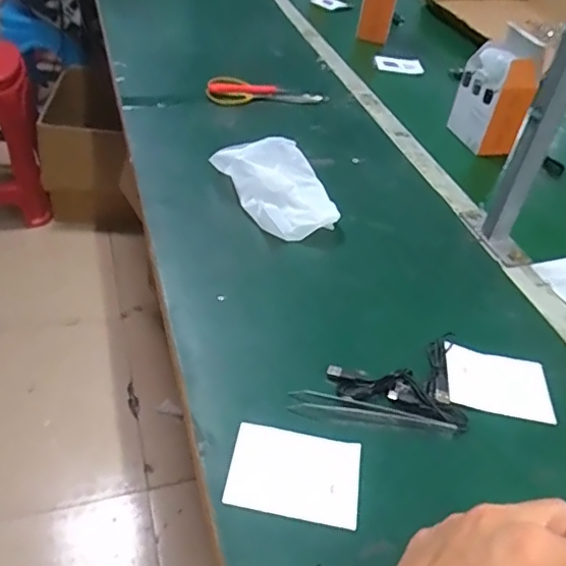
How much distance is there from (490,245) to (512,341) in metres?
0.150

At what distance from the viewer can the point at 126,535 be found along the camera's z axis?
1109 mm

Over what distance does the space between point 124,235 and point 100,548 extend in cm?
88.7

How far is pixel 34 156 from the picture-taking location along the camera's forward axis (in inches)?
65.88

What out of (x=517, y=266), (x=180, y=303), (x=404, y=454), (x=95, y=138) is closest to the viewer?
(x=404, y=454)

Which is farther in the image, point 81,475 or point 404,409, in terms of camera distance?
point 81,475

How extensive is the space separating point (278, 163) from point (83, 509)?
2.728 feet

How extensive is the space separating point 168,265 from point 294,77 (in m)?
0.554

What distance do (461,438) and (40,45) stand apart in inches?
73.86

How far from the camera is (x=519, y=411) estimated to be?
517 millimetres

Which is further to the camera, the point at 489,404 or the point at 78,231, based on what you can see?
the point at 78,231

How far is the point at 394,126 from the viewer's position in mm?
902

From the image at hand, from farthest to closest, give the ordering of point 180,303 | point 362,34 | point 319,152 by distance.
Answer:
point 362,34 > point 319,152 > point 180,303

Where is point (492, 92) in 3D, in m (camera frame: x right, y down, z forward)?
(0.305, -0.278, 0.833)

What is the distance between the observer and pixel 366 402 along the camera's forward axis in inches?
19.76

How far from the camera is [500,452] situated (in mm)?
478

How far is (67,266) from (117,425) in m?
0.632

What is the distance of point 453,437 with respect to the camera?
1.592 feet

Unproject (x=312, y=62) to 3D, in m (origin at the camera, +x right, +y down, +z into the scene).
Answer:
(0.053, -0.402, 1.043)

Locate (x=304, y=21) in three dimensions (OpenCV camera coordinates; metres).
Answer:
(0.045, -0.542, 1.185)

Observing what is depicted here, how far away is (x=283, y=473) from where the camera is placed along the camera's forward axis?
26.59 inches

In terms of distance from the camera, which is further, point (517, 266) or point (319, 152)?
point (319, 152)

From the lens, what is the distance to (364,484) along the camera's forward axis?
1.469 feet
